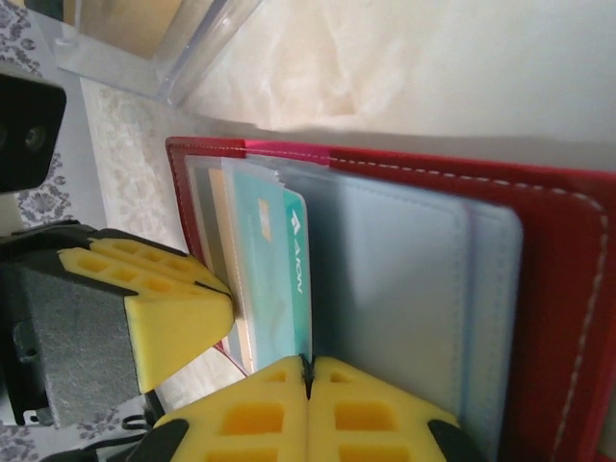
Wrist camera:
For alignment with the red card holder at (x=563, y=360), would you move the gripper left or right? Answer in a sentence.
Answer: Measured against the claw, the red card holder at (x=563, y=360) lies right.
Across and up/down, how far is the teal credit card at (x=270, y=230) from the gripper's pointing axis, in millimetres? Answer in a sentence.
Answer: The sideways and vertical offset from the gripper's axis to the teal credit card at (x=270, y=230) is 10 millimetres to the left and 32 millimetres up.
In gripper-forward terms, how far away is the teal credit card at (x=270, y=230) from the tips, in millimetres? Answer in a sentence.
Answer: To be level with the teal credit card at (x=270, y=230), the gripper must still advance 18 millimetres.
